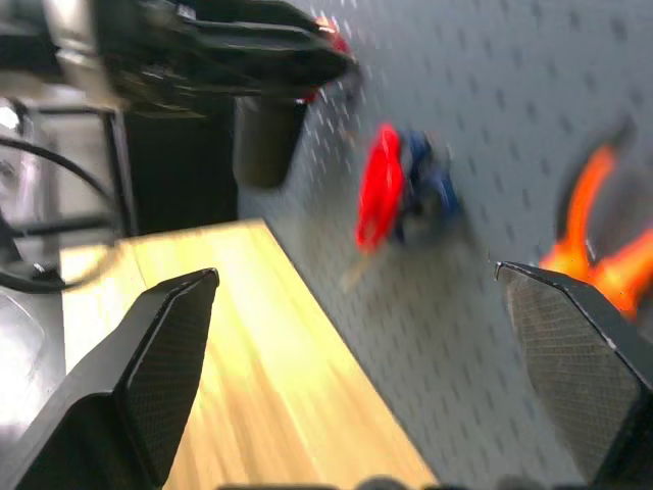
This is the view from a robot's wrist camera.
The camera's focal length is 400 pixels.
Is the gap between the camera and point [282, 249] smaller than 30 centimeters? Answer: No
